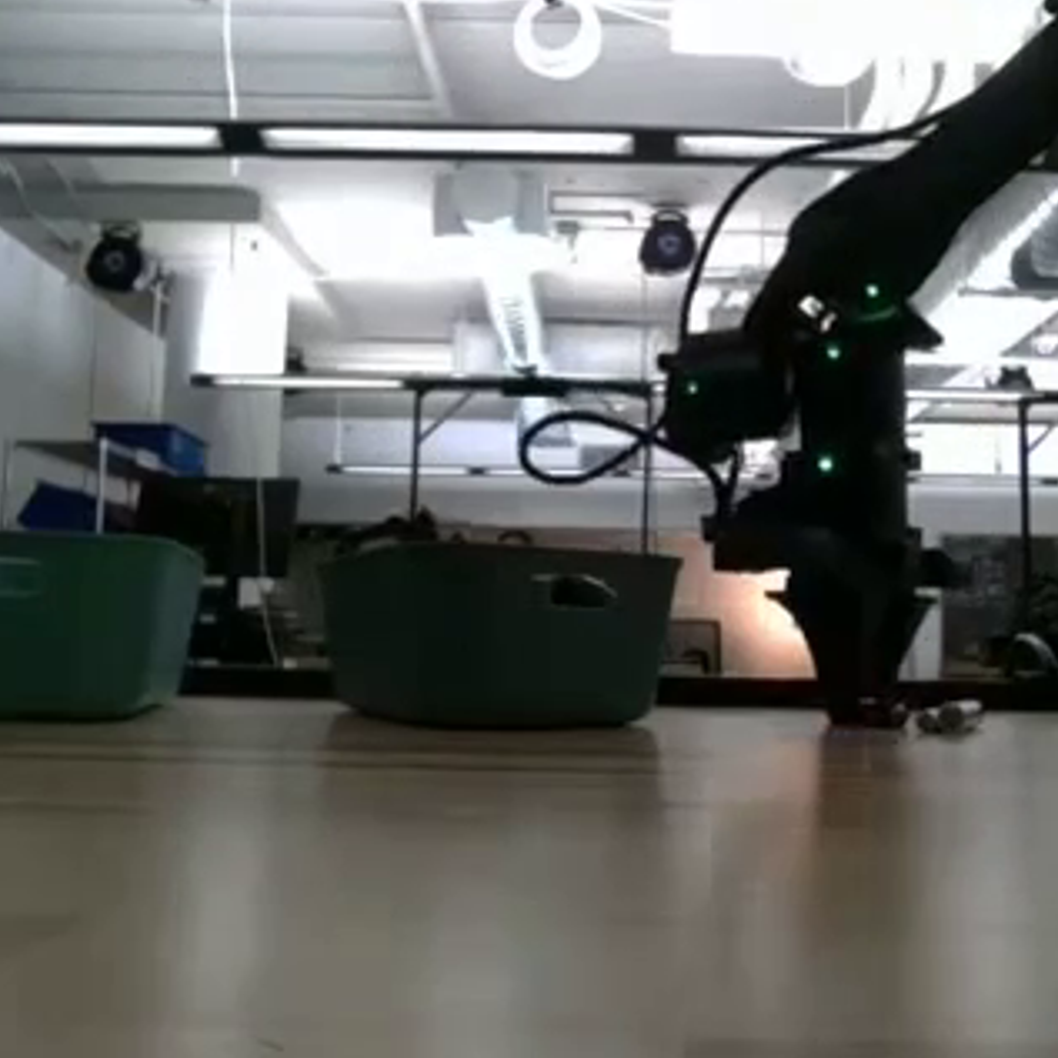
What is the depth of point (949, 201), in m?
0.554
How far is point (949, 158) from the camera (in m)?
0.554
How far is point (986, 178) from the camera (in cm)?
55.4
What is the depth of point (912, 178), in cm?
56.4
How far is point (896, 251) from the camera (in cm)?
55.6
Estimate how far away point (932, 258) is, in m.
0.585
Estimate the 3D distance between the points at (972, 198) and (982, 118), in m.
0.039
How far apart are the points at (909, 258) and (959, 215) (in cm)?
3.5
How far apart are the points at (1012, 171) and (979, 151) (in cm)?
2.7
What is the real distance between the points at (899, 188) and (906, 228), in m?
0.026
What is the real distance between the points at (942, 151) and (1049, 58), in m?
0.063
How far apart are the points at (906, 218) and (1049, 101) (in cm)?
8.4
